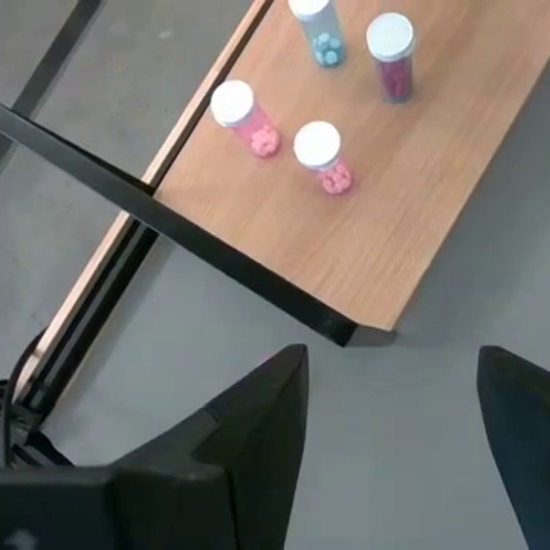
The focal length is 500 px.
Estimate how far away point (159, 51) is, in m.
1.328
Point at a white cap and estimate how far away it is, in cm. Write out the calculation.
Location: (391, 28)
Endpoints: (367, 37), (413, 37)
Size in pixels = 413 - 367 = 46 px
Real size ≈ 2.6 cm
Depth = focal length · real size / size in pixels = 500 · 2.6 / 46 = 28.3 cm
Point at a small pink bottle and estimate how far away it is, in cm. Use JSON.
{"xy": [239, 113], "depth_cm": 28.8}
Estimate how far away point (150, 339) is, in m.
0.383
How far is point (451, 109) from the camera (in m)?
0.333
